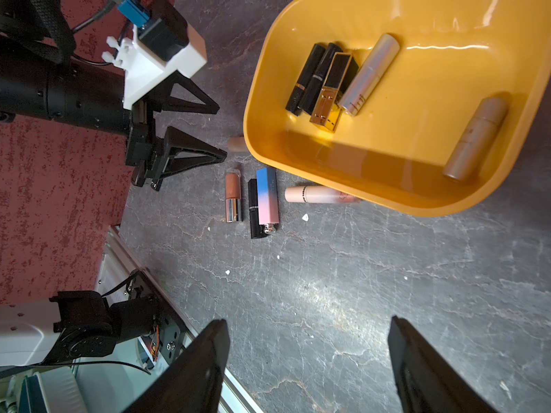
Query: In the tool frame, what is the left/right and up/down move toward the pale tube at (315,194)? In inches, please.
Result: 0.4 inches right, 0.9 inches down
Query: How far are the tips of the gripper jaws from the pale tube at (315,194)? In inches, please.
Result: 7.0 inches
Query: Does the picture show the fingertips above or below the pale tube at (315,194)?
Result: below
